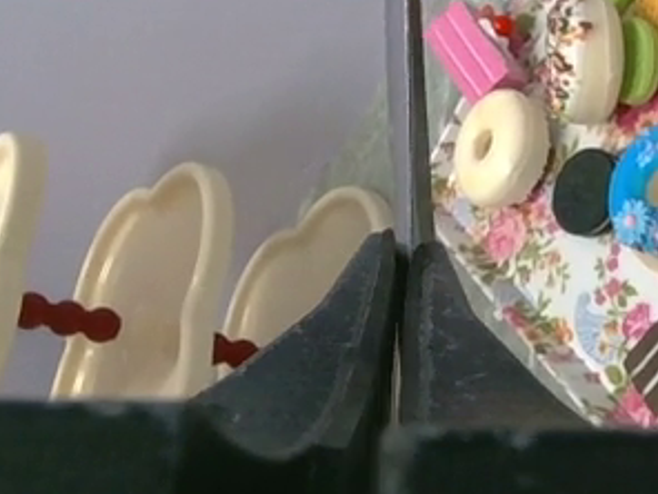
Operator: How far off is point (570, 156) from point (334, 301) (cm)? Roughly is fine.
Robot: Point (334, 301) and point (570, 156) sit about 36 cm from each other.
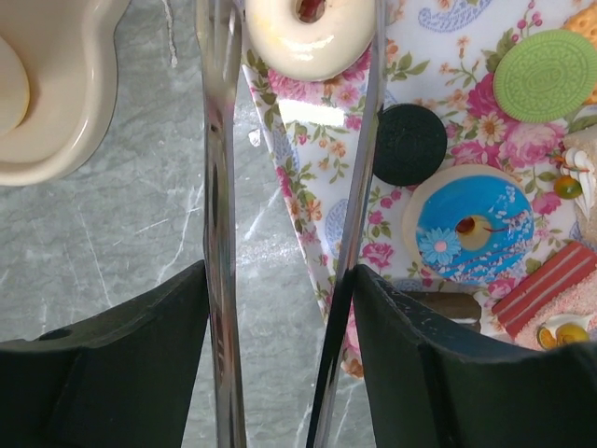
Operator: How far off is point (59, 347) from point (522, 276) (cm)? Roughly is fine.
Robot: Point (522, 276) and point (59, 347) sit about 25 cm from each other.
